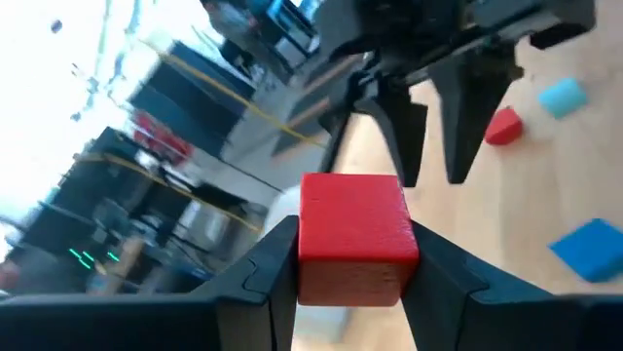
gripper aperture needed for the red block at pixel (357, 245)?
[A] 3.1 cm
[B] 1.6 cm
A
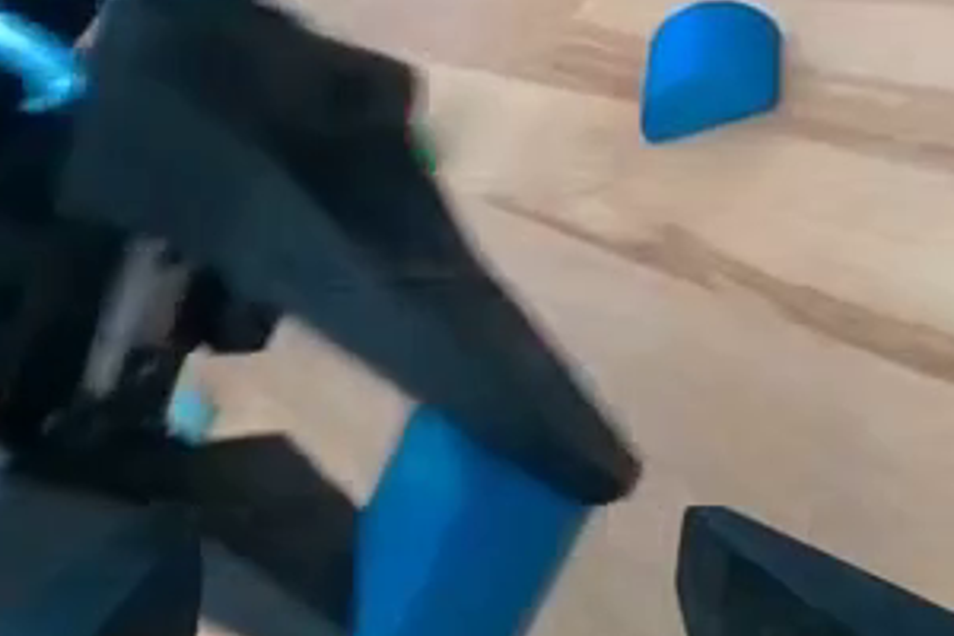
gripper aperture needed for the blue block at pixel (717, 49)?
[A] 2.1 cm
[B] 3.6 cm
B
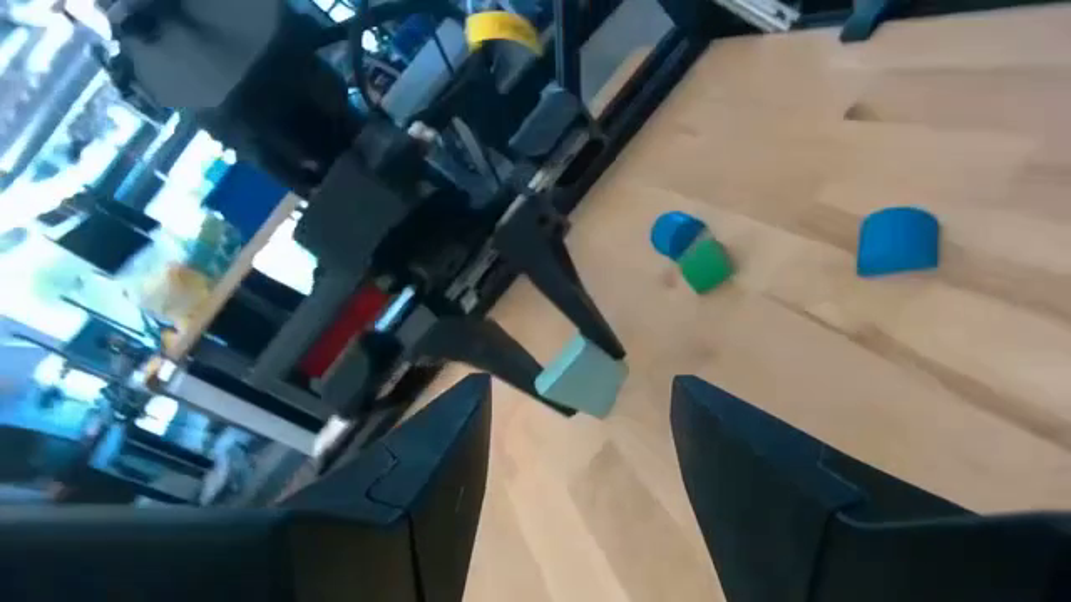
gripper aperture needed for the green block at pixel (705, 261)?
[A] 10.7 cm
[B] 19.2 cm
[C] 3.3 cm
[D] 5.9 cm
C
